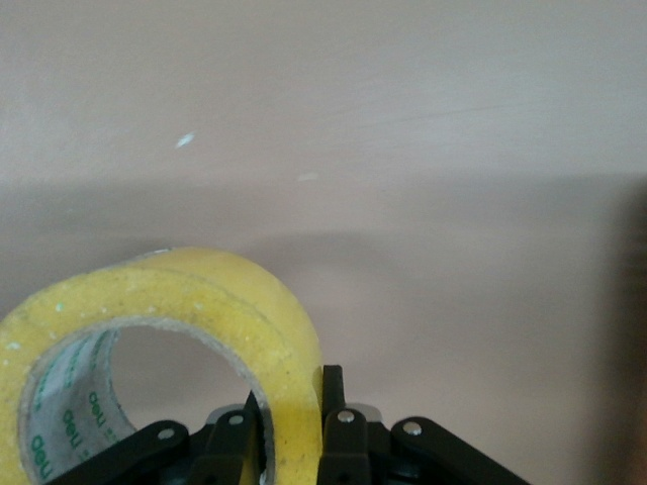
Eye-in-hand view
Prompt: Could you estimate how far the spot at pixel column 408, row 340 is from the camera? Answer in cm. Roughly is fine.
Response: 26 centimeters.

Prompt: hey which is further back, the spot at pixel column 551, row 464 or the spot at pixel column 97, row 172
Response: The spot at pixel column 551, row 464.

Prompt: Checking: how far is the spot at pixel column 466, row 396 from my camera right now? Answer in cm. Roughly is fine.
Response: 27 centimeters.

Prompt: Give the depth of the spot at pixel column 290, row 378 relative to the camera. Answer in cm. Roughly is fine.
Response: 11 centimeters.

